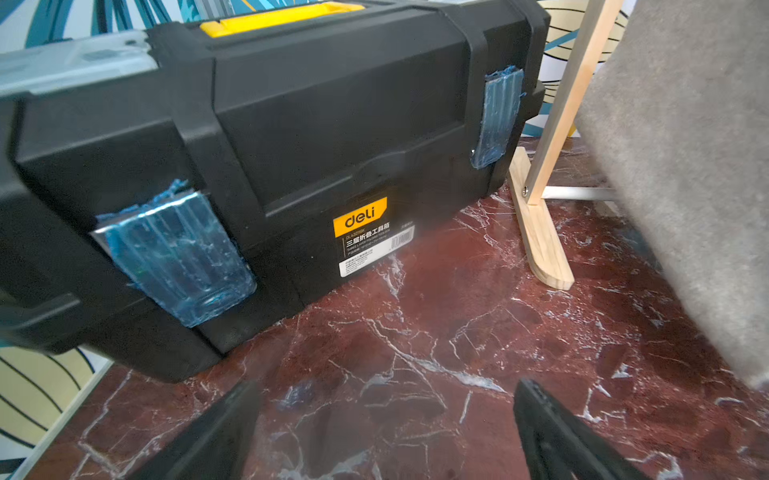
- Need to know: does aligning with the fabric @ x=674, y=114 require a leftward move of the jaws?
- No.
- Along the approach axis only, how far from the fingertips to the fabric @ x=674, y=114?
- Roughly 0.150 meters.
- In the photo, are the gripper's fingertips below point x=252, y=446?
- No.
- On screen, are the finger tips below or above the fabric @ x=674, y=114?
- Below.
